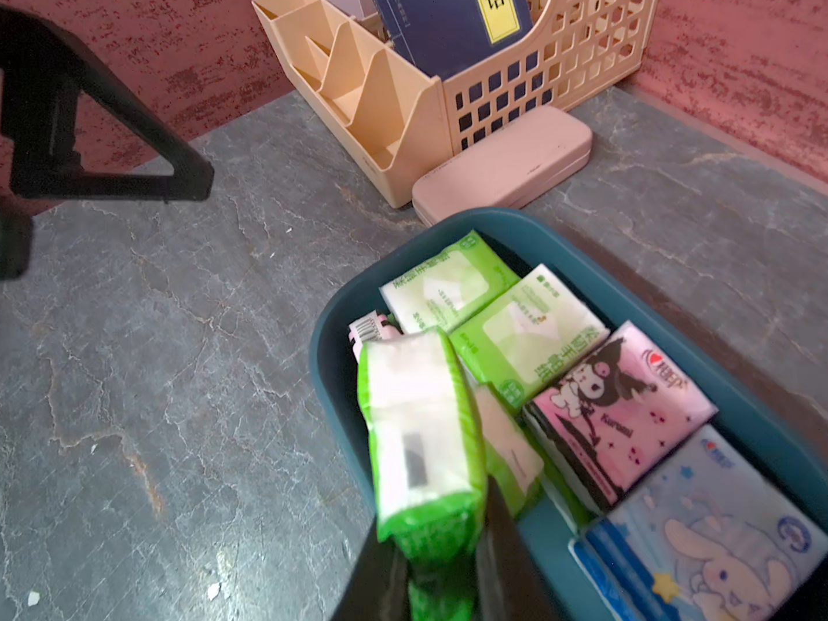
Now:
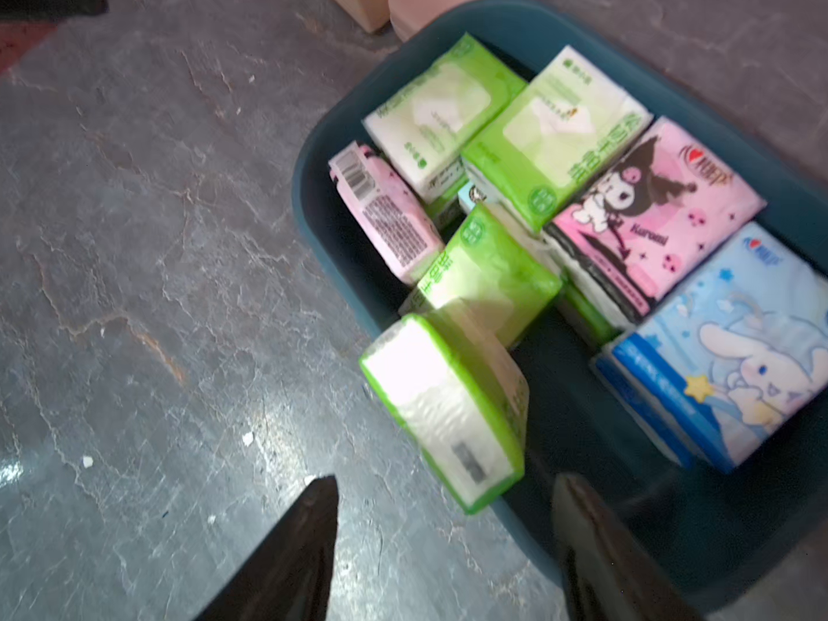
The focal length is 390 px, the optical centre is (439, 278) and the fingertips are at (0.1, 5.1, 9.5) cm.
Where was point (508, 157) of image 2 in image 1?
[485, 349]
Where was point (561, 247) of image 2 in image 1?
[540, 426]
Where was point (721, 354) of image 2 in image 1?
[685, 553]
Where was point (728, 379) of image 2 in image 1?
[692, 581]
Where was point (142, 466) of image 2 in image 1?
[91, 611]
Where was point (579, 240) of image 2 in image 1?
[555, 422]
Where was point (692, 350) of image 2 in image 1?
[658, 545]
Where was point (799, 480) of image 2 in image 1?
out of view
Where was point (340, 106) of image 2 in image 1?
[363, 274]
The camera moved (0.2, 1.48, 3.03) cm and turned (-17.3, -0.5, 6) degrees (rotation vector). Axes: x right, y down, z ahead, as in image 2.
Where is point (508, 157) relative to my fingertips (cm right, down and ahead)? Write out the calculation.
Match in image 1: (485, 349)
Lens distortion: small, but non-square pixels can throw off triangulation
Depth ≈ 18.1 cm
Right of the camera ≈ 3.2 cm
Down from the camera ≈ -5.2 cm
From the fingertips = (right, down, depth) − fingertips = (3.2, -5.2, 18.1) − (0.1, 5.1, 9.5) = (3.1, -10.3, 8.6) cm
Between the fingers? no
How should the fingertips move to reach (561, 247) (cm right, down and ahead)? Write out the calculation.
Match in image 1: (540, 426)
Lens distortion: small, but non-square pixels can throw off triangulation
Depth ≈ 16.6 cm
Right of the camera = (x − centre x) × depth ÷ focal length = (561 − 439) × 16.6 ÷ 390 = 5.2 cm
Down from the camera = (y − centre y) × depth ÷ focal length = (247 − 278) × 16.6 ÷ 390 = -1.3 cm
From the fingertips = (right, down, depth) − fingertips = (5.2, -1.3, 16.6) − (0.1, 5.1, 9.5) = (5.1, -6.4, 7.1) cm
Between the fingers? no
